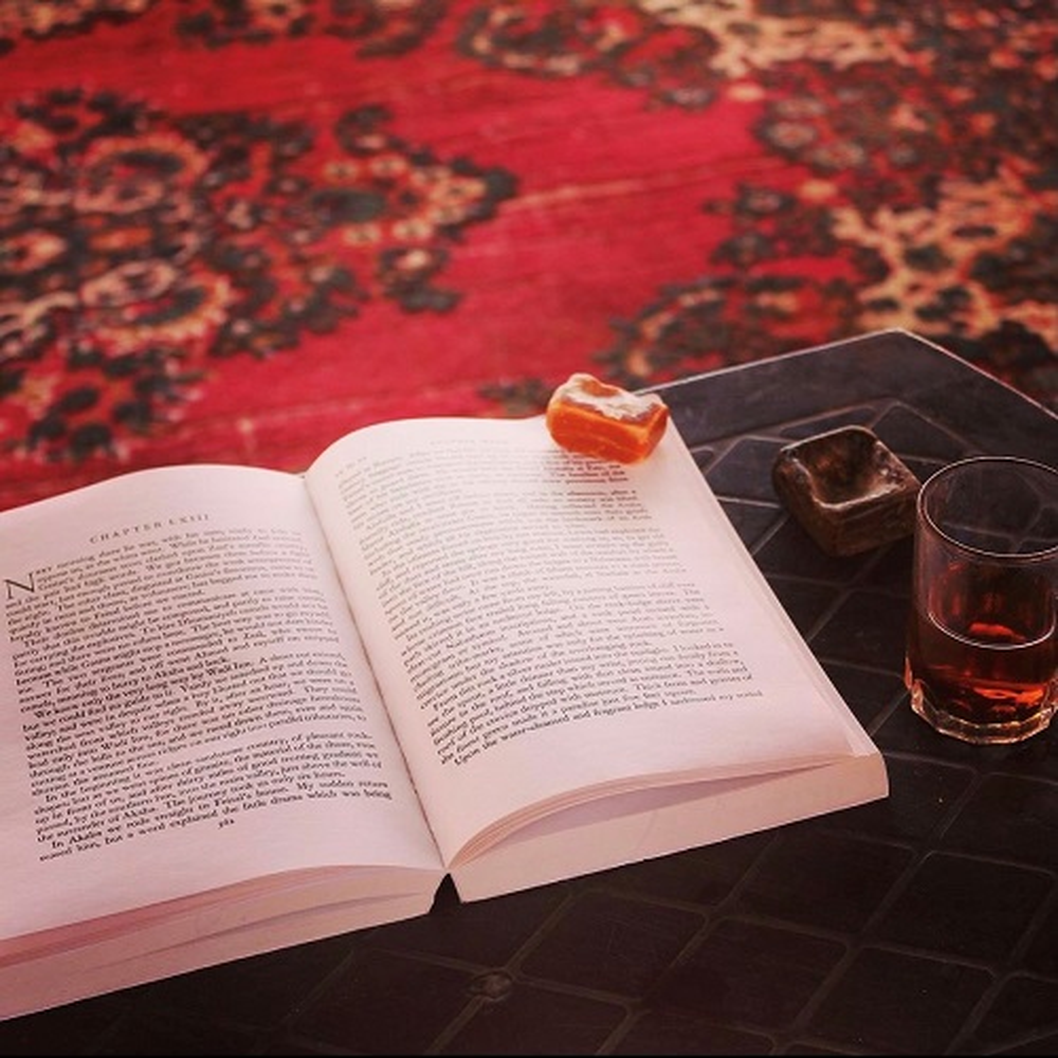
Query: how far away is the right page of book at (566,627) from the camera in this shot
Answer in cm. Answer in JSON.
Result: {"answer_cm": 77.9}
Query: Distance from the right page of book at (566,627) to the orange crystal at (606,420)? Answer in cm. Answer in JSON.
Result: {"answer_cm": 10.4}
Query: Depth reading at the spot at (961,678)? Answer in cm. Answer in JSON.
Result: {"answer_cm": 75.7}
Query: Is the orange crystal at (606,420) less than 200cm out from the lens? Answer in JSON.
Result: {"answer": true}
